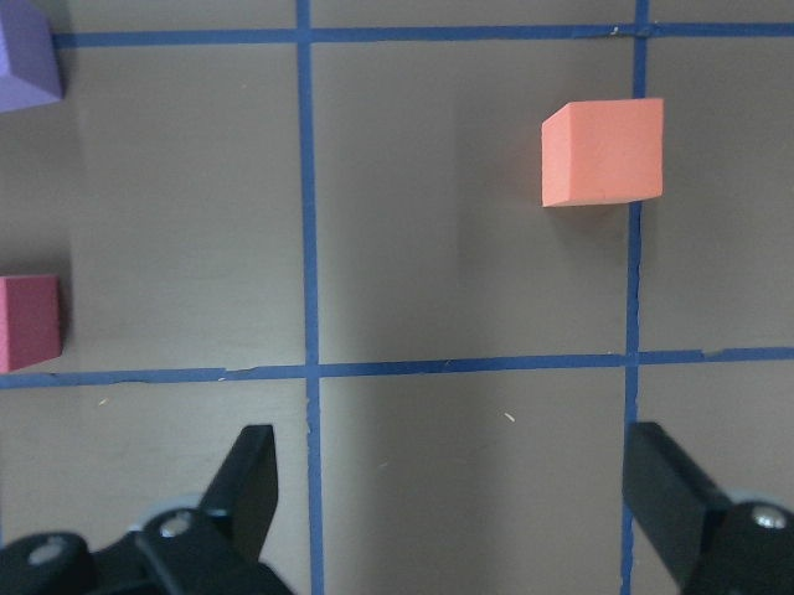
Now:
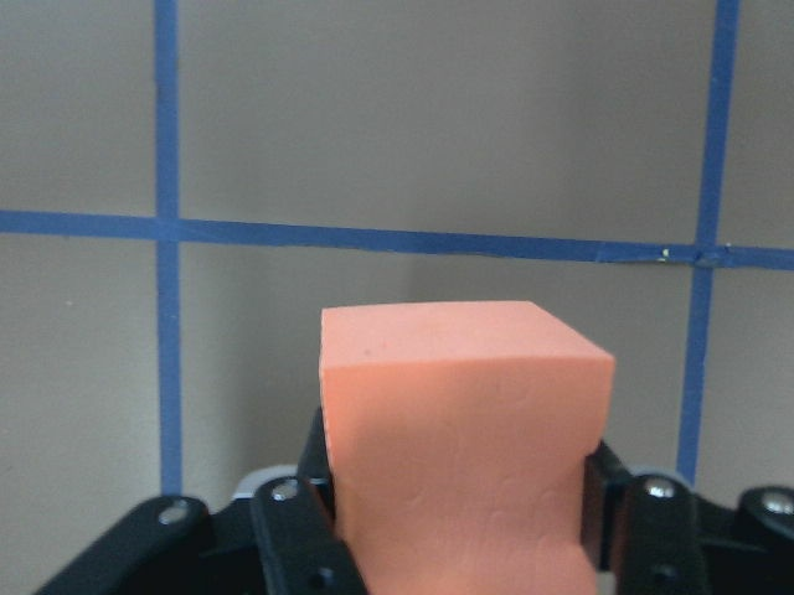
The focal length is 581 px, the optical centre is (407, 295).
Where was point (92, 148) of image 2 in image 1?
out of view
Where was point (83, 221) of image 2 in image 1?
[244, 34]
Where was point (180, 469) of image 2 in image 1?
[314, 194]
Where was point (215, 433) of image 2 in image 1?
[335, 168]
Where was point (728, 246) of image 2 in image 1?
[656, 22]
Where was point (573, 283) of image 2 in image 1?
[557, 53]
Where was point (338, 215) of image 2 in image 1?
[403, 19]
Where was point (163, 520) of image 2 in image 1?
on the gripper
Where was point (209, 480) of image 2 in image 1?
[332, 200]
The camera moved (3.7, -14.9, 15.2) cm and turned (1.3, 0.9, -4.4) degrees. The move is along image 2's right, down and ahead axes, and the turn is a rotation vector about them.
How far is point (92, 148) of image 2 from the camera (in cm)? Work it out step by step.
Same point in image 1: out of view, so can't triangulate
Depth ≈ 25.3 cm
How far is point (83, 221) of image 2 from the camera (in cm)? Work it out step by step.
Same point in image 1: (244, 34)
Lens distortion: small
With the camera's turn undone = (244, 34) rotated by (-1.3, -0.9, 4.4) degrees = (256, 37)
Disparity in y = 37 - 221 = -184 px
Pixels from centre = 37 - 295 = -258 px
Depth = (focal length × move down - pixels from centre × move ahead) / disparity = (581 × (-14.9) - (-258) × 15.2) / (-184) = (-8656.9 - (-3921.6)) / (-184) = -4735.3 / (-184) = 25.7 cm
